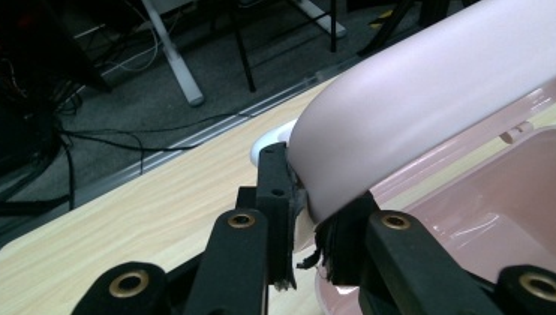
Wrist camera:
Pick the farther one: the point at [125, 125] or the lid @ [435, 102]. Looks like the point at [125, 125].
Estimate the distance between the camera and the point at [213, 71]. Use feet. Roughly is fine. 5ft.
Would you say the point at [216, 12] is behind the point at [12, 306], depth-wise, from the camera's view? Yes.
